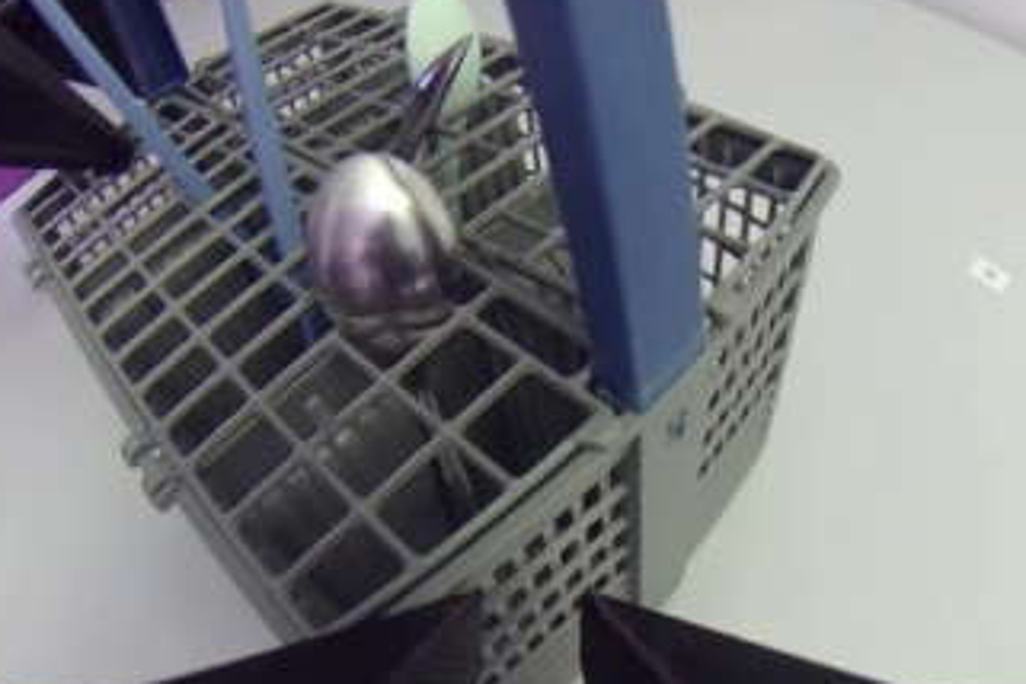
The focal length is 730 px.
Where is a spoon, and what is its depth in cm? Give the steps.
Position in the image: (388, 225)
Edge pixels: (318, 290), (445, 205)
Size in the image = √((445 - 318)² + (290 - 205)²) = 153 px
Physical size ≈ 2.8 cm
Distance from the camera = focal length × physical size / size in the image = 730 × 2.8 / 153 = 13.4 cm
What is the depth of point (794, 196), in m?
0.143
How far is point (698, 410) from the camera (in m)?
0.143
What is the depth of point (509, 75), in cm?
18.0
